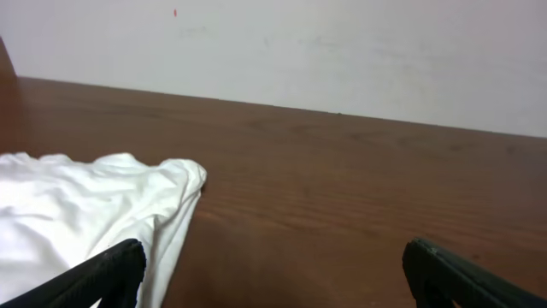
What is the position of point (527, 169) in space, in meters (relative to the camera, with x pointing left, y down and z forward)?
(-0.467, 0.029, 0.509)

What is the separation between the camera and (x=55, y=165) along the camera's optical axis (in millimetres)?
291

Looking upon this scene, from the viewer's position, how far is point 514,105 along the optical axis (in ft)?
1.984

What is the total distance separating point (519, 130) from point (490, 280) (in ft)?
2.541

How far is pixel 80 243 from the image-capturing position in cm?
23.3

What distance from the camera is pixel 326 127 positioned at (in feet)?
1.834

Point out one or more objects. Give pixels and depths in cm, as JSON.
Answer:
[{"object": "pale wall", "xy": [343, 51], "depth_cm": 55.5}]

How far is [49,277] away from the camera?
205mm

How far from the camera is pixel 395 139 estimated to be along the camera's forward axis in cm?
54.7

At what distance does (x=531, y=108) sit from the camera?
60.6cm

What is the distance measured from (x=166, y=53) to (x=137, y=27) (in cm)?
6.9

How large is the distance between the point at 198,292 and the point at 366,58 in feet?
1.681

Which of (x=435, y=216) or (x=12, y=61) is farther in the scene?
(x=12, y=61)

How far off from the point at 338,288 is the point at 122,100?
0.523 m

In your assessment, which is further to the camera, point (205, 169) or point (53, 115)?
point (53, 115)

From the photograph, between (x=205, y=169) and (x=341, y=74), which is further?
(x=341, y=74)

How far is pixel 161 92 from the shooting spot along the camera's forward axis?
1.995 feet

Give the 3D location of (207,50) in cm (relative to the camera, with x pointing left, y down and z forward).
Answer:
(13.9, -20.9, 56.1)
